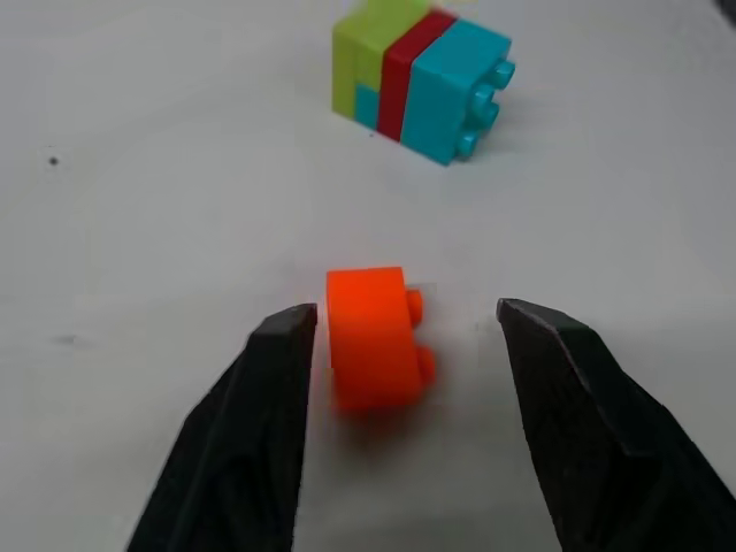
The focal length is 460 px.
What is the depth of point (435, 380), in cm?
11.0
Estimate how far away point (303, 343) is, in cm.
8.6
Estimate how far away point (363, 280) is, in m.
0.11
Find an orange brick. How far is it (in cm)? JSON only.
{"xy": [375, 337], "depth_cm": 10.3}
